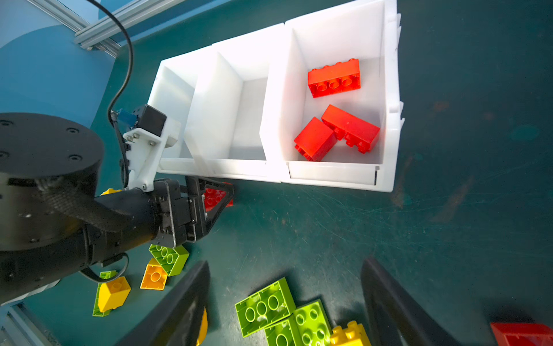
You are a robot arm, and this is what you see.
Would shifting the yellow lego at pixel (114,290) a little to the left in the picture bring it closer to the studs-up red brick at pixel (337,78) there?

no

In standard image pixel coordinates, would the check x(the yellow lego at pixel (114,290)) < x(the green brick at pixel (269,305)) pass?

yes

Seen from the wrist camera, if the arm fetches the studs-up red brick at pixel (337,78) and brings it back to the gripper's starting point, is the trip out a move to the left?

no

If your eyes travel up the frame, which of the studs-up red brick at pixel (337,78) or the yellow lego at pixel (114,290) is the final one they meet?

the studs-up red brick

